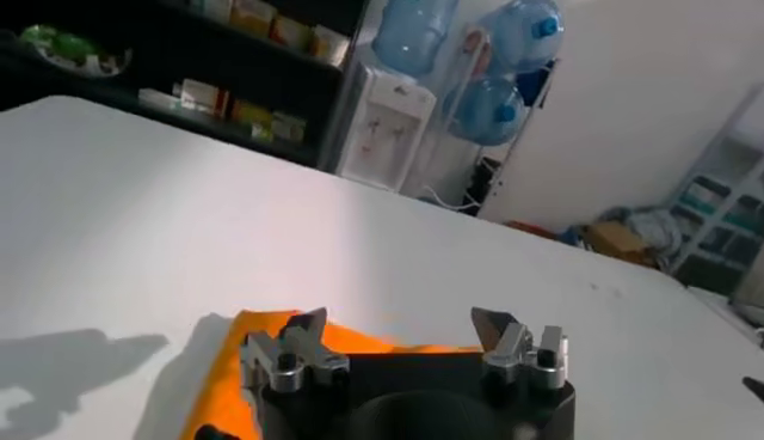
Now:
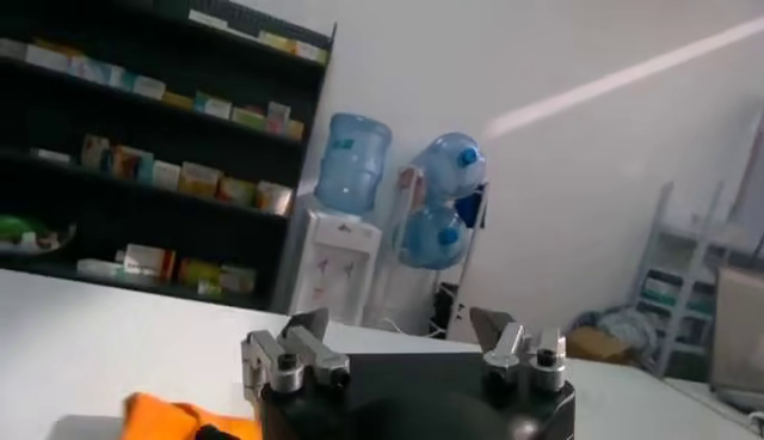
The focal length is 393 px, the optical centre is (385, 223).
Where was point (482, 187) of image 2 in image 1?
[552, 63]
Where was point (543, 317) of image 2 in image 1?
[574, 205]
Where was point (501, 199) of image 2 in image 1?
[567, 77]
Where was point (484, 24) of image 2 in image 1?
out of view
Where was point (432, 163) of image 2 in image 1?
[502, 28]
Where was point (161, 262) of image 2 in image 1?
[215, 100]
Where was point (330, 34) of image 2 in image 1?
out of view
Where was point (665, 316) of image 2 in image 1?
[697, 223]
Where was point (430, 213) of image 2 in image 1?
[490, 85]
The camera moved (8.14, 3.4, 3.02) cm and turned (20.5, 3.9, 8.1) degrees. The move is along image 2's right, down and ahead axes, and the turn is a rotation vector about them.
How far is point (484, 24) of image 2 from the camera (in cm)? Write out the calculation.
In image 1: out of view, so can't triangulate
Depth ~ 198.4 cm
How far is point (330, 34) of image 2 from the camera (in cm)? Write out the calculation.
In image 1: out of view, so can't triangulate
Depth ~ 180.2 cm
